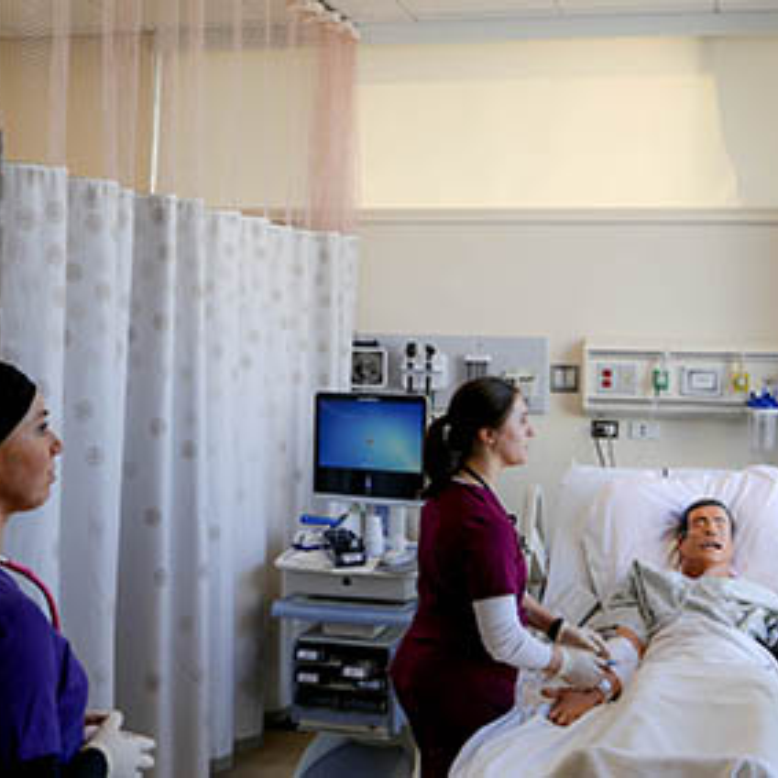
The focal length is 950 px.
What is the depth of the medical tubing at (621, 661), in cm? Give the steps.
Endpoints: (612, 635), (627, 687)
Actual size ≈ 13.8 cm
Size in pixels = √((627 − 612)² + (687 − 635)²) = 54 px
Distance from the camera = focal length × actual size ÷ size in pixels = 950 × 13.8 ÷ 54 = 242.8 cm
